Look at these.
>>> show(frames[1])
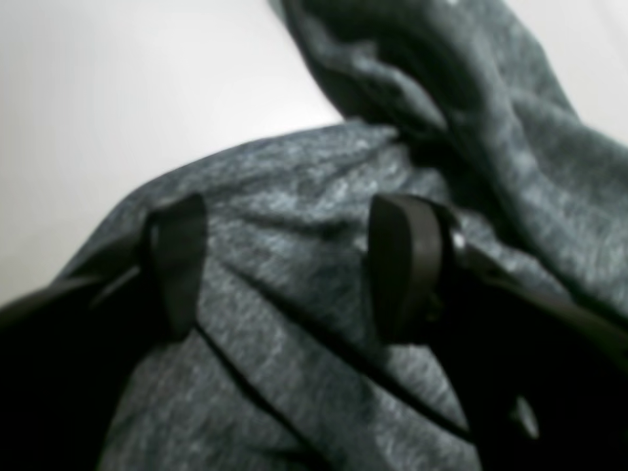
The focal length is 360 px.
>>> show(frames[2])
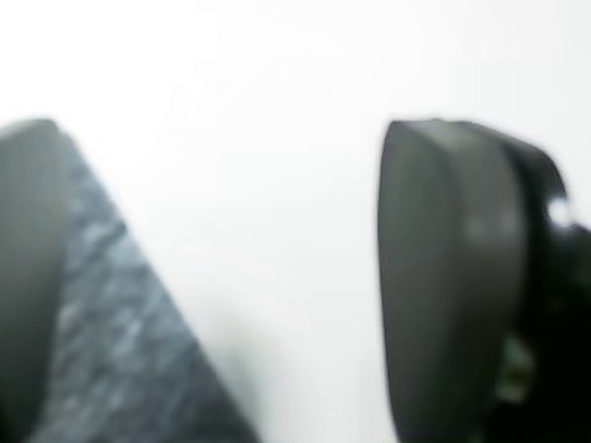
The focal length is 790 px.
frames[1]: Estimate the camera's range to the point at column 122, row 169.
Close to 113 mm.
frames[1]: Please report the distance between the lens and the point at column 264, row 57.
I'd estimate 132 mm.
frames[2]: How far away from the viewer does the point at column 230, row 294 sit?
The camera is 164 mm from the point at column 230, row 294.
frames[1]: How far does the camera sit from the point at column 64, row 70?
Roughly 114 mm.
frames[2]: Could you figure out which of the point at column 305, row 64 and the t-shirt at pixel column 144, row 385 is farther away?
The point at column 305, row 64.
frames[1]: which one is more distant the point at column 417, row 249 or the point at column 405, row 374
the point at column 405, row 374
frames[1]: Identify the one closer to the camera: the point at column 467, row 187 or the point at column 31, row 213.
The closer one is the point at column 31, row 213.
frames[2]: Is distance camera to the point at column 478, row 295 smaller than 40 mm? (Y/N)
N
